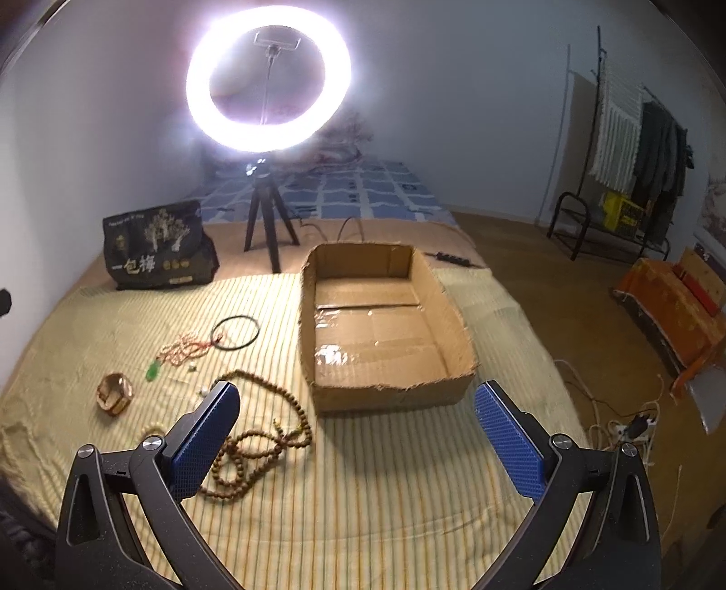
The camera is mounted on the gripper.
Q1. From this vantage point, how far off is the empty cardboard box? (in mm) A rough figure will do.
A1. 369

